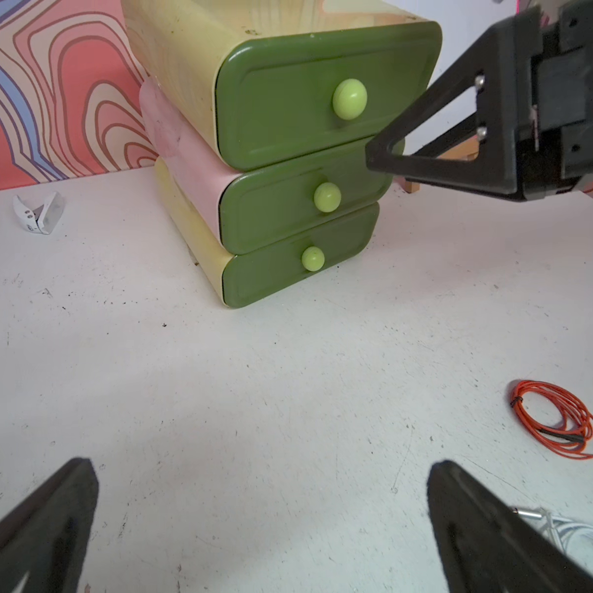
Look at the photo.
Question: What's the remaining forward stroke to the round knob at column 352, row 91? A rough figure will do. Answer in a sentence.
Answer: For the fingertips to be even with the round knob at column 352, row 91, the arm must advance 8 in.

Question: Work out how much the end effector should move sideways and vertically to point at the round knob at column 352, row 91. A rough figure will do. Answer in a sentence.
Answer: Lining up the fingers on the round knob at column 352, row 91 means moving them 2 in right and 4 in up.

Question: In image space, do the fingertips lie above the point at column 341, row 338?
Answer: No.

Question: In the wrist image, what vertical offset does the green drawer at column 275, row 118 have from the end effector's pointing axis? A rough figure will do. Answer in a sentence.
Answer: According to the wrist camera, the green drawer at column 275, row 118 sits relative to the claw's center line at 3 in up.

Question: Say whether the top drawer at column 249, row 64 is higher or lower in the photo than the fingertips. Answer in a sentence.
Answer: In the photo, the top drawer at column 249, row 64 appears higher than the fingertips.

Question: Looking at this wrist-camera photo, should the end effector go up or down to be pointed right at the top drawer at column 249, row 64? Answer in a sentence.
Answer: As shown by the wrist cam, the gripper reaches the top drawer at column 249, row 64 in aim by moving up.

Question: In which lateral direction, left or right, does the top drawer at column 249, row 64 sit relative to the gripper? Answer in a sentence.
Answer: From the hand's current position, the top drawer at column 249, row 64 is to the left.

